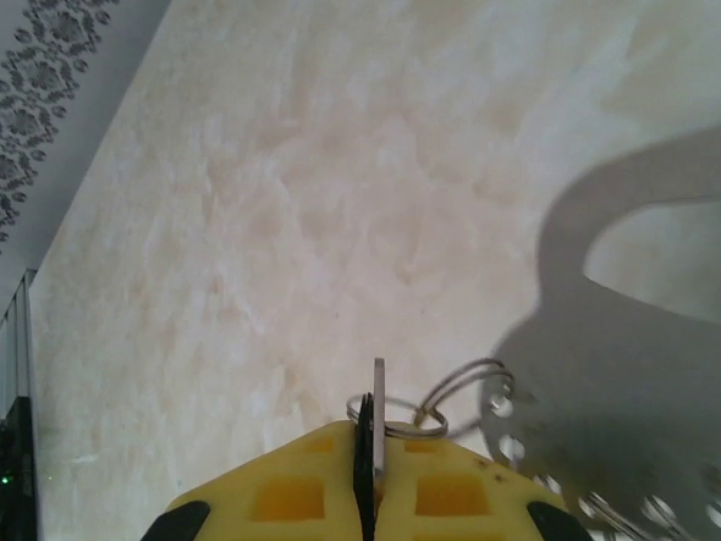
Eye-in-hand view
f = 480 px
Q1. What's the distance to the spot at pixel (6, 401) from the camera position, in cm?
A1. 52.6

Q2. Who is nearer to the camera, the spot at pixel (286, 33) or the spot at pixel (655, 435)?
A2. spot at pixel (655, 435)

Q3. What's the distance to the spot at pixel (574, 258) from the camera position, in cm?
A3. 14.8

